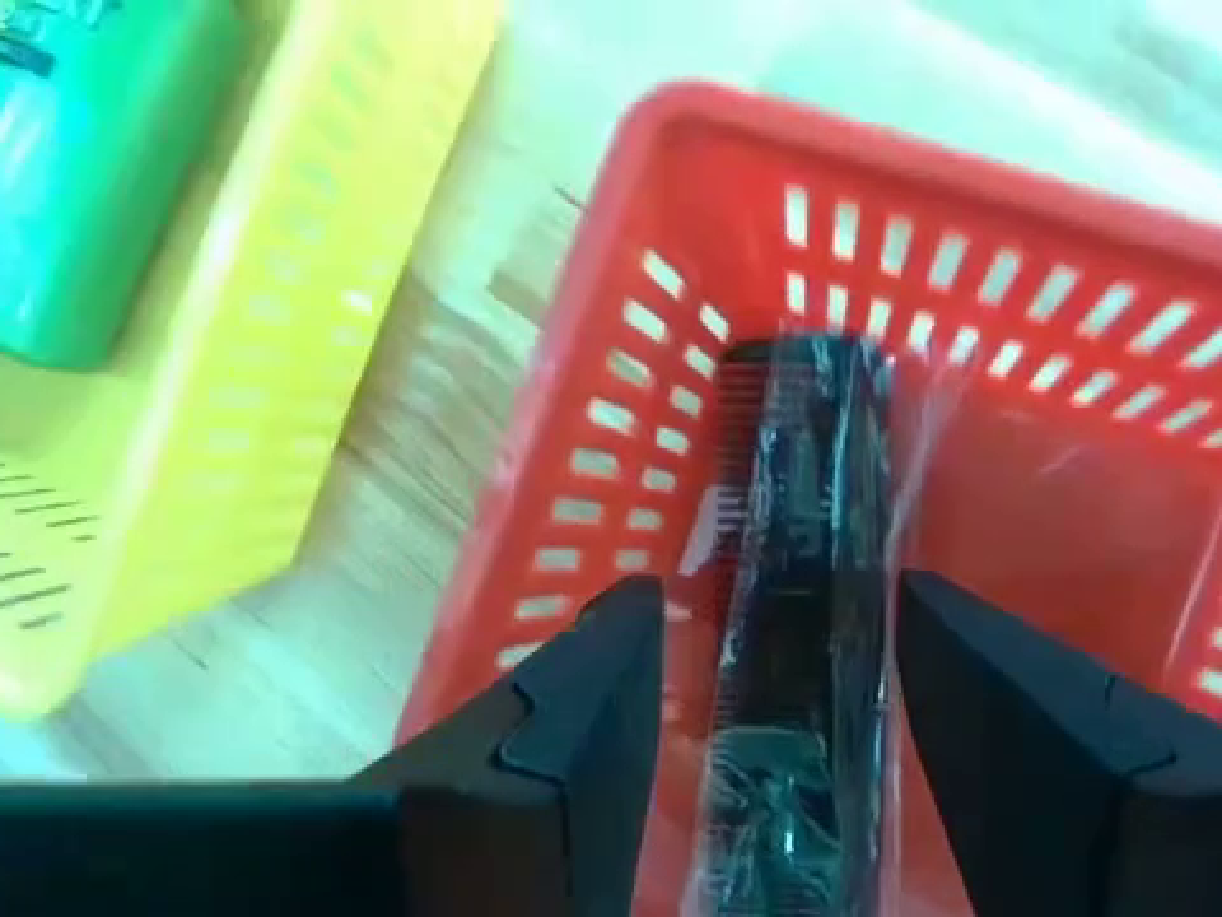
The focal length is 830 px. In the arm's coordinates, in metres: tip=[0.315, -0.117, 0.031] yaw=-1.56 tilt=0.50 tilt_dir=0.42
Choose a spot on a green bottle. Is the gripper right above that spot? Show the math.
Green bottle: at (59, 166)
Going straight down, the gripper lands at: (805, 600)
Gap right in the image: about -0.136 m
Gap up in the image: about 0.075 m
Image right, in the arm's axes = (cos(yaw), sin(yaw)) = (cos(-1.56), sin(-1.56)) = (0.011, -1.000)
Image up, in the arm's axes = (-sin(yaw), cos(yaw)) = (1.000, 0.011)
Move = gap right * image right + gap up * image up = -0.136 * (0.011, -1.000) + 0.075 * (1.000, 0.011) = (0.074, 0.137) m
New position = tip + move = (0.315, -0.117) + (0.074, 0.137) = (0.389, 0.020) m
Distance to move = sqrt(0.074^2 + 0.137^2) = 0.156 m
Lined up (within 0.02 m)? 0.156 >= 0.02, so no
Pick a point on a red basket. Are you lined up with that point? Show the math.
Red basket: at (1080, 485)
Going straight down, the gripper lands at: (805, 600)
Gap right in the image: about 0.043 m
Gap up in the image: about 0.019 m
Image right, in the arm's axes = (cos(yaw), sin(yaw)) = (cos(-1.56), sin(-1.56)) = (0.011, -1.000)
Image up, in the arm's axes = (-sin(yaw), cos(yaw)) = (1.000, 0.011)
Move = gap right * image right + gap up * image up = 0.043 * (0.011, -1.000) + 0.019 * (1.000, 0.011) = (0.019, -0.043) m
New position = tip + move = (0.315, -0.117) + (0.019, -0.043) = (0.334, -0.160) m
Distance to move = sqrt(0.019^2 + (-0.043)^2) = 0.047 m
Lined up (within 0.02 m)? 0.047 >= 0.02, so no
